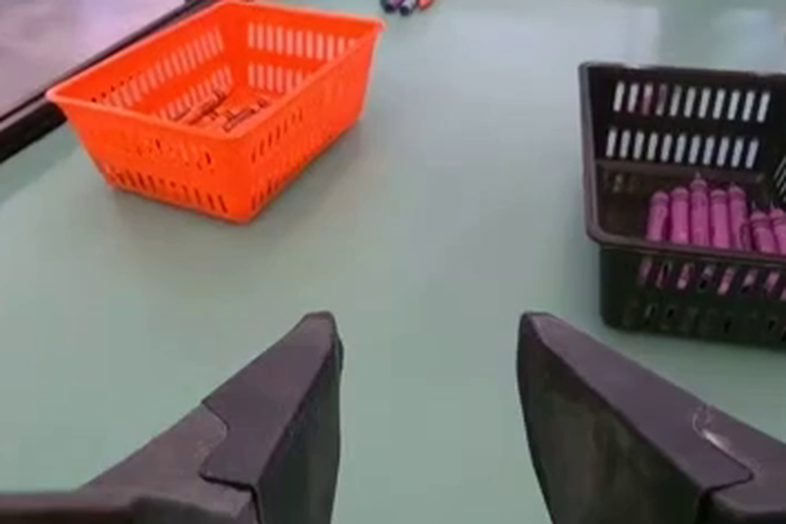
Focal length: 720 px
Operator: Toward which side of the frame must the orange bin at (269, 72) be moved to get to the black bin at (751, 129)? Say left or right.
Robot: right
Operator: I need to know whether the orange bin at (269, 72) is too wide for fingers that open to 10 cm. Is it? Reply YES or NO.
Robot: YES
